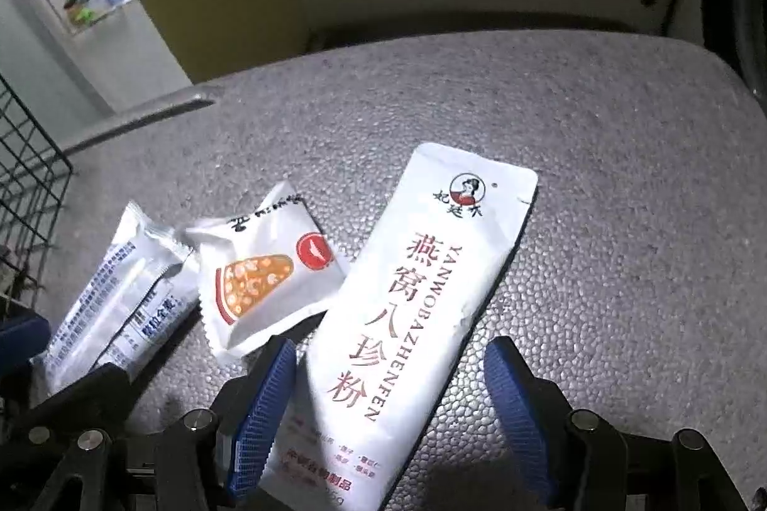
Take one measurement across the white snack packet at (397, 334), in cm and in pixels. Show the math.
Physical size ~ 4.3 cm
Opposite edges: (334, 303), (455, 363)
Size in pixels = sqrt((455 - 334)**2 + (363 - 303)**2) = 135 px
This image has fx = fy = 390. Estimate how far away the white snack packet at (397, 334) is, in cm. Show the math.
Depth = focal length * physical size / size in pixels = 390 * 4.3 / 135 = 12.4 cm
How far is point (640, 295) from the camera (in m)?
0.12
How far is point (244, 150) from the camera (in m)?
0.17
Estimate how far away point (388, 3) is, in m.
0.62
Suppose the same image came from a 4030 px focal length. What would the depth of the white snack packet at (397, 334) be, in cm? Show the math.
Depth = focal length * physical size / size in pixels = 4030 * 4.3 / 135 = 128.4 cm
